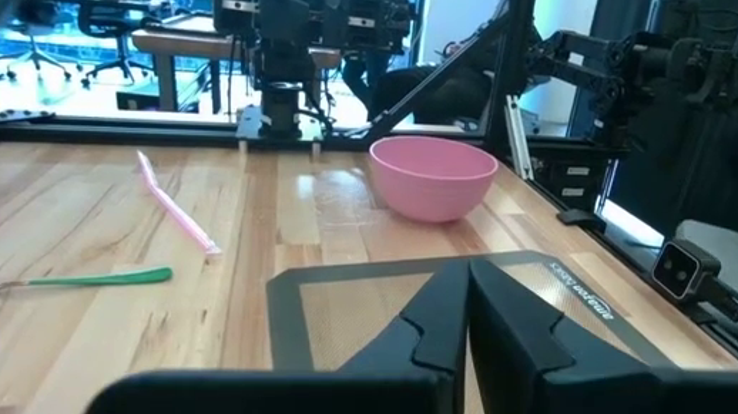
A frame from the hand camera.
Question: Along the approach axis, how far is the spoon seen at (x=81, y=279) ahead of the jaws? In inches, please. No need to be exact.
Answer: It's 9 in.

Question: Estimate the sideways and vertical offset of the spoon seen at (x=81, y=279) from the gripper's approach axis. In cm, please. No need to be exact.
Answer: It's 29 cm left and 13 cm down.

